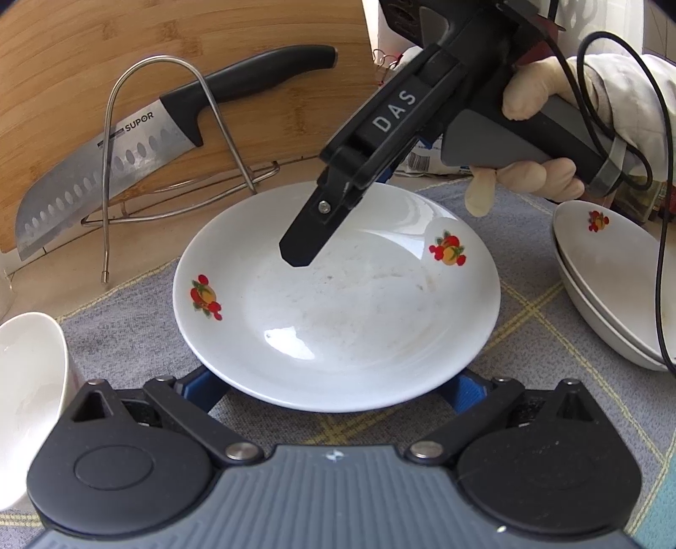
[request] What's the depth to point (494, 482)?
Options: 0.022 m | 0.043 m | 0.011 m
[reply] 0.043 m
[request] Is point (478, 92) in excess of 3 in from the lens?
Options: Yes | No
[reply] Yes
